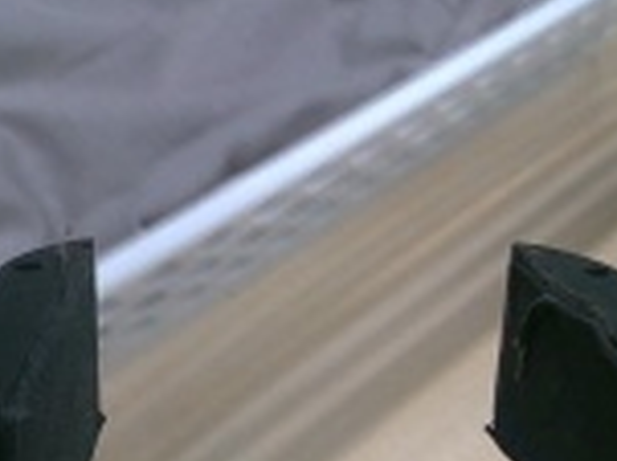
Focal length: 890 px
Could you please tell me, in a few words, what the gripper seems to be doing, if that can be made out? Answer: Unclear; the open gripper holds nothing
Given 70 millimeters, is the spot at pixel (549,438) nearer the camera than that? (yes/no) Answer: no
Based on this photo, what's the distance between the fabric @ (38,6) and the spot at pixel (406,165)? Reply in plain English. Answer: About 113 millimeters, straight-line.
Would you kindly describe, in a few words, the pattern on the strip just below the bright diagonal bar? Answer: Rows of small repeated marks
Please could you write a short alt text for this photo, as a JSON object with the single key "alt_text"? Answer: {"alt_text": "Blurry view between two dark gripper fingers of grey fabric beside a pale diagonal edge and beige streaked surface"}
